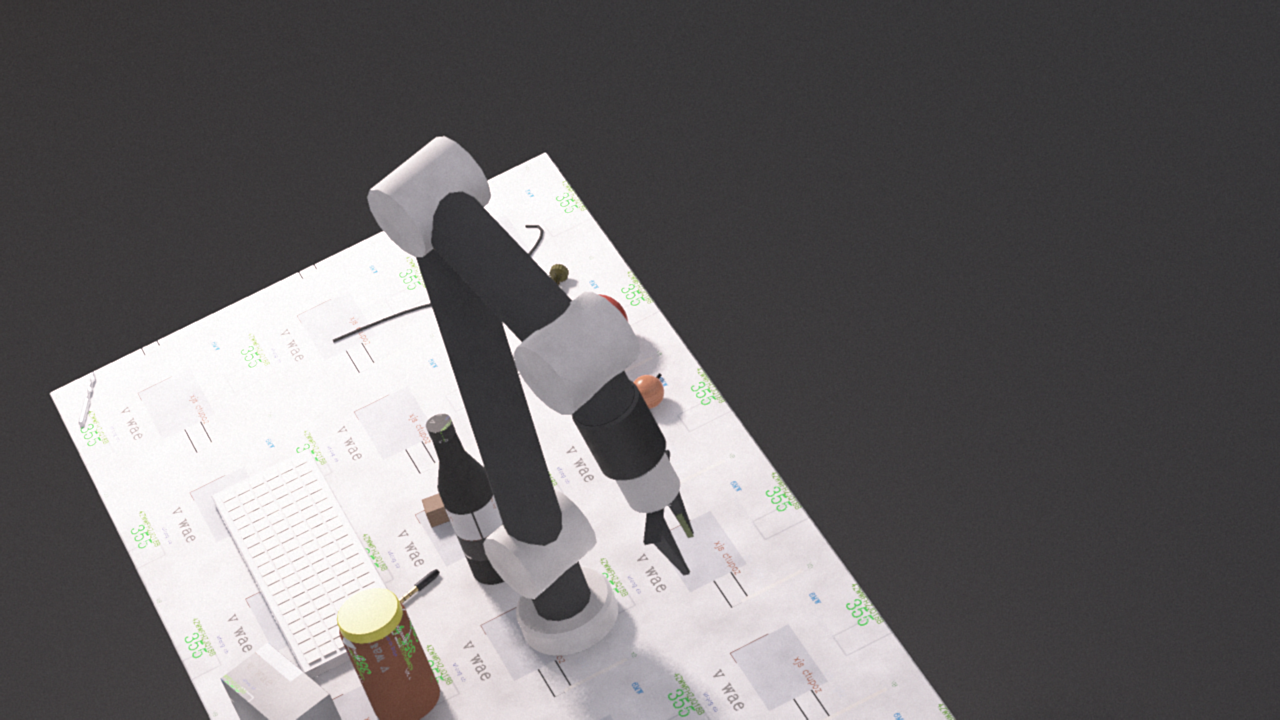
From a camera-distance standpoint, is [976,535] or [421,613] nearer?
[421,613]

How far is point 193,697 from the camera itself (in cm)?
597.3

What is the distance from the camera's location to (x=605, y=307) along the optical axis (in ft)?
13.087

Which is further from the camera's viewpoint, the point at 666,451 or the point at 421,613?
the point at 421,613

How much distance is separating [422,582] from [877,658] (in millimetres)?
576

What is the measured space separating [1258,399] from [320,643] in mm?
1755

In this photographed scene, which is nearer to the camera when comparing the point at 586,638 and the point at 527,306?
the point at 527,306

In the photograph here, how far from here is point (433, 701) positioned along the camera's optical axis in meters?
4.524

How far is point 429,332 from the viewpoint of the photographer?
16.461 ft

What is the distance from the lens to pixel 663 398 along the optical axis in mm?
4813

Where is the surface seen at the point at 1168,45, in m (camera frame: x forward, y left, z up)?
(6.480, -0.839, 0.500)

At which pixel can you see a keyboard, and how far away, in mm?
(299, 555), 4754 mm

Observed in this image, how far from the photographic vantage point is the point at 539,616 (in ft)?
14.915

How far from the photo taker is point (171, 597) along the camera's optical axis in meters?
4.786

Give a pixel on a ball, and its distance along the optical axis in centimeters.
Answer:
(650,390), 477.9 centimeters

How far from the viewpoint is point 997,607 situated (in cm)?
567.5

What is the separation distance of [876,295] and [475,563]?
1711 millimetres

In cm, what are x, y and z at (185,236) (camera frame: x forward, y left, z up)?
(679.8, 75.7, 20.6)

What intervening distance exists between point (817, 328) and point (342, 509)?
1.553m
